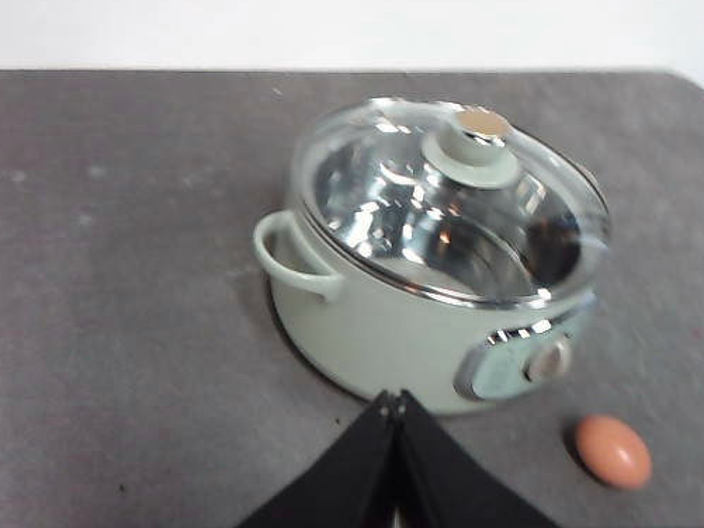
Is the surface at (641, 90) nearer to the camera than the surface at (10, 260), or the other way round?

the surface at (10, 260)

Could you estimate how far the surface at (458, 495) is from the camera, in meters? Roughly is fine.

about 0.09 m

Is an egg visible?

yes

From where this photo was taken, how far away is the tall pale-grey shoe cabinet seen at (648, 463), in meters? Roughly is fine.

This image doesn't seem to have a tall pale-grey shoe cabinet in it.

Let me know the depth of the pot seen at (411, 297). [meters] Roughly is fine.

about 0.38 m

